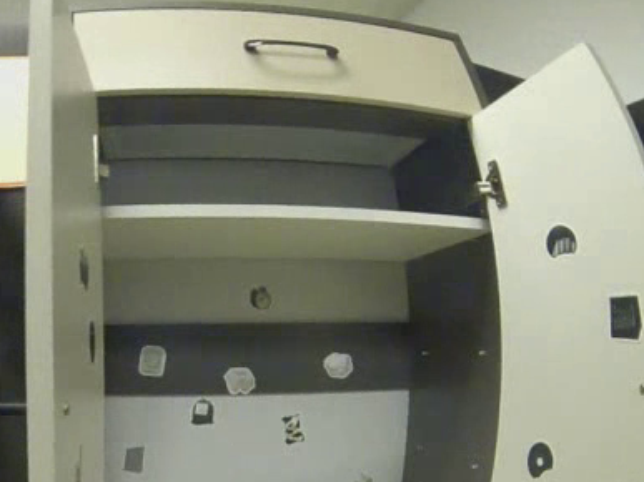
- If you measured straight from the white cabinet at (277,59) to the point at (350,431) with a ruler, what would you get?
(A) 101.3 cm
(B) 35.0 cm
(C) 172.4 cm
(D) 59.6 cm
- (D) 59.6 cm
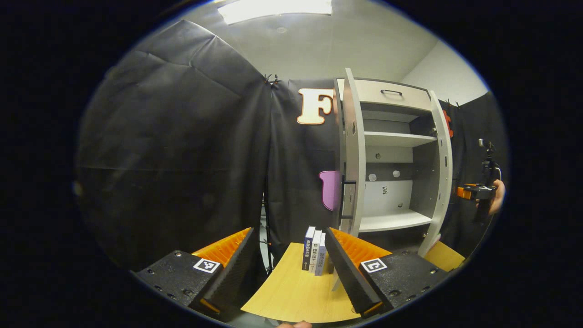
- If you measured straight from the grey cabinet at (394,136) to the point at (391,183) with a ruler, what would you get?
(A) 35.1 cm
(B) 17.5 cm
- (A) 35.1 cm
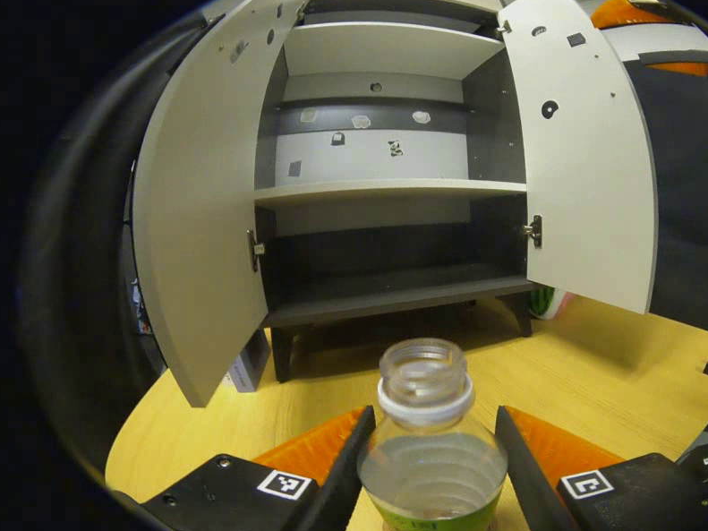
- If you measured straight from the light wood counter at (626,383) to the cabinet at (393,294) with a ruler, what would you get?
(A) 21.6 cm
(B) 42.1 cm
(C) 82.0 cm
(D) 11.1 cm
- (B) 42.1 cm
